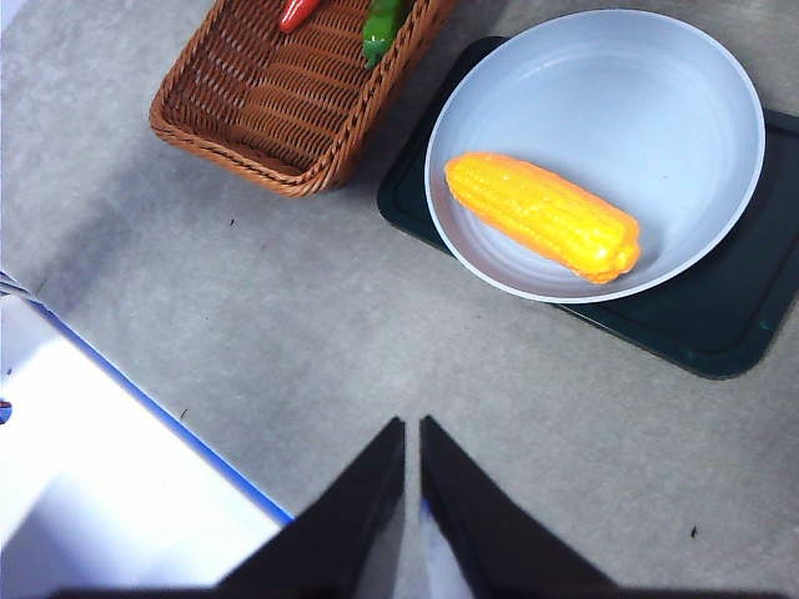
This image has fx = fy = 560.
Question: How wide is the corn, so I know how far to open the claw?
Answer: About 0.044 m

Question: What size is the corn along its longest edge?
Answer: About 0.131 m

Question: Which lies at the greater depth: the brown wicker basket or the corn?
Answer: The brown wicker basket

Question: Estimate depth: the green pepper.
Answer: About 0.415 m

